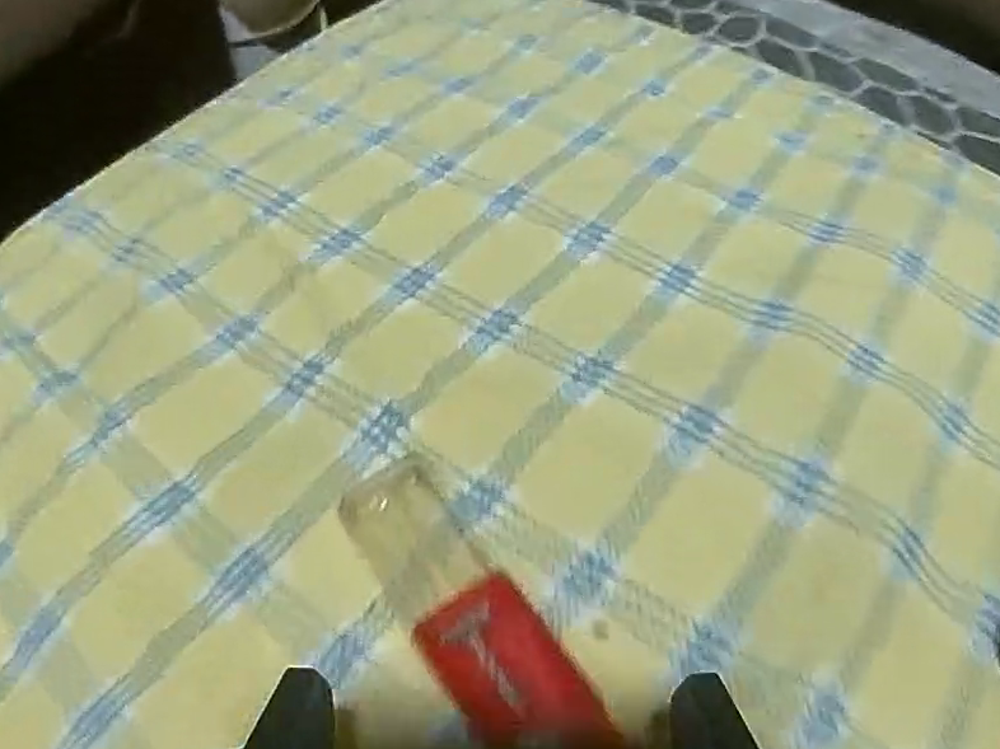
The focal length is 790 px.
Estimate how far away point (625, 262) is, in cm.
21.1
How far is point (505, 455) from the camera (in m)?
0.176
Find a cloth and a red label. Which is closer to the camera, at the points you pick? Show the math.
Cloth: at (772, 392), depth ≈ 18.5 cm
Red label: at (490, 644), depth ≈ 14.0 cm
Compare the depths: 14.0 < 18.5
Answer: red label
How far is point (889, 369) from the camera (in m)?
0.188
